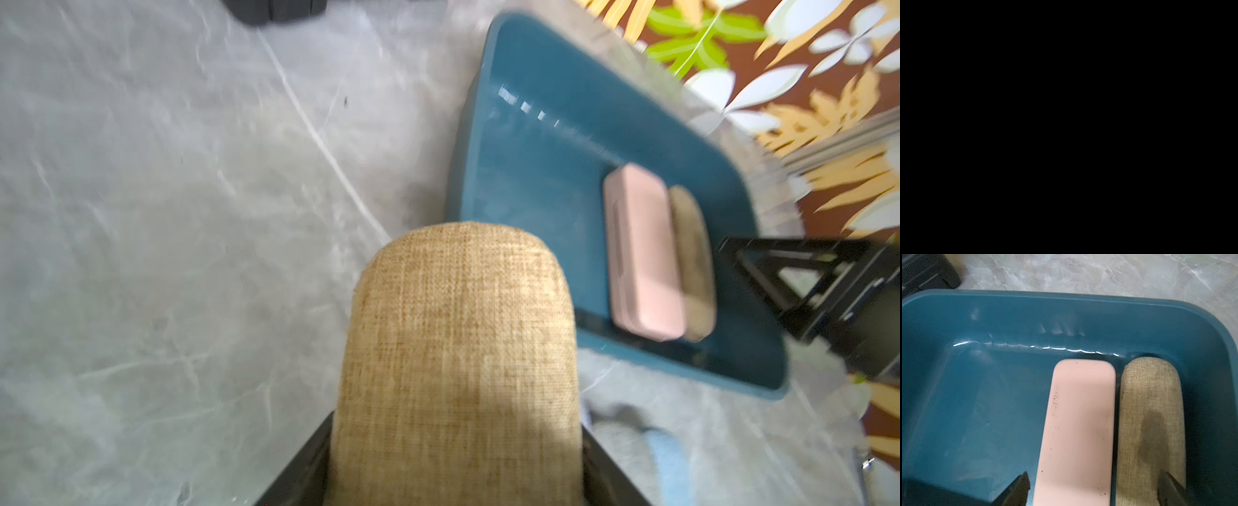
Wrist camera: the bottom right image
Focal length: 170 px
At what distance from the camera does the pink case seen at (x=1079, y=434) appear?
16.1 cm
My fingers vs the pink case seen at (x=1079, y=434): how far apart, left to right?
Left 1.1 cm
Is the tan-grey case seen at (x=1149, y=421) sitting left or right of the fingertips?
Right
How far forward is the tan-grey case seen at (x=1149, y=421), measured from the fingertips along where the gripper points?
6.3 cm
